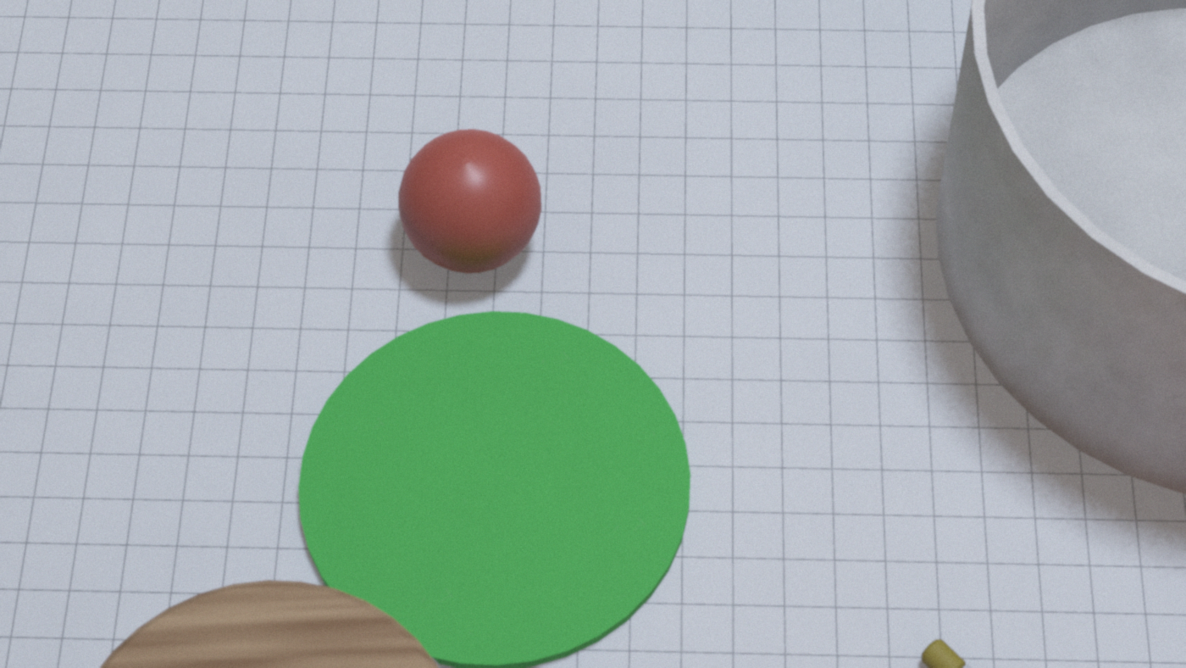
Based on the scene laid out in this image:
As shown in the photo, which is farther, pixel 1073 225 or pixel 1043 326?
pixel 1043 326

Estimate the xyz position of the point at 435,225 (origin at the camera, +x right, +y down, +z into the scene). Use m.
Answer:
(-0.043, -0.029, 0.615)

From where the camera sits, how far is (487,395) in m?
0.619

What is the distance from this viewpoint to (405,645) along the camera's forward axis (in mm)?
456

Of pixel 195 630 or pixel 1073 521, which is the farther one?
pixel 1073 521

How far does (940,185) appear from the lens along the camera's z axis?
63.9cm

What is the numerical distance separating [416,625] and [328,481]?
0.048 metres

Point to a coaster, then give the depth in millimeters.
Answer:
(496, 487), 605 millimeters

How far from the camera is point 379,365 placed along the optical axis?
2.048 feet

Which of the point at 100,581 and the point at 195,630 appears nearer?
the point at 195,630

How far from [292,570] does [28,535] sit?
0.235 feet

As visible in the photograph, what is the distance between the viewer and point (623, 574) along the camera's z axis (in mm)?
593

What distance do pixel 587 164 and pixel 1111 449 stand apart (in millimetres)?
170

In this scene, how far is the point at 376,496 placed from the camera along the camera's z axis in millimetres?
605

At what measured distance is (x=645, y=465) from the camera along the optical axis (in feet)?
1.996

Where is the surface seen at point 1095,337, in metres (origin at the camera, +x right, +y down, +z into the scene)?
(0.125, 0.001, 0.566)

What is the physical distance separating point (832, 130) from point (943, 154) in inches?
1.29

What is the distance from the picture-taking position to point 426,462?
1.999ft
